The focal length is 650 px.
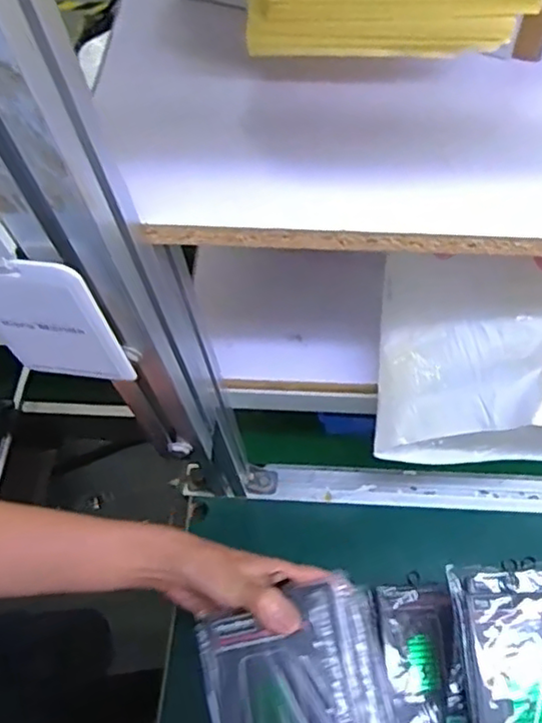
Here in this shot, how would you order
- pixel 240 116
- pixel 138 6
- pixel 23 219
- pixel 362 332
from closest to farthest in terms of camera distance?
pixel 23 219, pixel 240 116, pixel 138 6, pixel 362 332

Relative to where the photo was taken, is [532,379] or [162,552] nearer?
[532,379]

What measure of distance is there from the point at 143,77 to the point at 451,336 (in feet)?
0.907

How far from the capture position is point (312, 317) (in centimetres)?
59.7

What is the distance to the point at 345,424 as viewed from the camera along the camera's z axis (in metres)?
0.742

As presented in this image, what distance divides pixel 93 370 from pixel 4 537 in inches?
6.88

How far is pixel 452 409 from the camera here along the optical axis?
1.575ft

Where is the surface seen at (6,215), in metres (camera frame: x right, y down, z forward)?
(-0.111, -0.061, 0.288)

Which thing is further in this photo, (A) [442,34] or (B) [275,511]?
(B) [275,511]

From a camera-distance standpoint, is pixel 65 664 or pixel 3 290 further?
pixel 65 664

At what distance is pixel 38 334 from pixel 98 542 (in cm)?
19.9

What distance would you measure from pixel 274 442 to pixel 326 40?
525 millimetres

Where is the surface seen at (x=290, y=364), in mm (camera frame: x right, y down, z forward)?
(18, 3, 593)

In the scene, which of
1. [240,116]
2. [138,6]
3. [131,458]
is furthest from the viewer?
[131,458]

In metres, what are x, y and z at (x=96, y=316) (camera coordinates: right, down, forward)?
(-0.087, -0.022, 0.334)

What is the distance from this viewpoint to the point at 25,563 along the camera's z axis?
473mm

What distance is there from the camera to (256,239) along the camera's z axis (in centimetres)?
34.3

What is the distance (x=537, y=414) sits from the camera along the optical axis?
0.429m

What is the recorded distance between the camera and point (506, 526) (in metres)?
0.743

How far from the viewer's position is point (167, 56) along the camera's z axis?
410 millimetres

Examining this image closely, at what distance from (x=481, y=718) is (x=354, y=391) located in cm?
27.9

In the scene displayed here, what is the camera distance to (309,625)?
0.444 metres

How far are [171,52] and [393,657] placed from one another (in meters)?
0.517
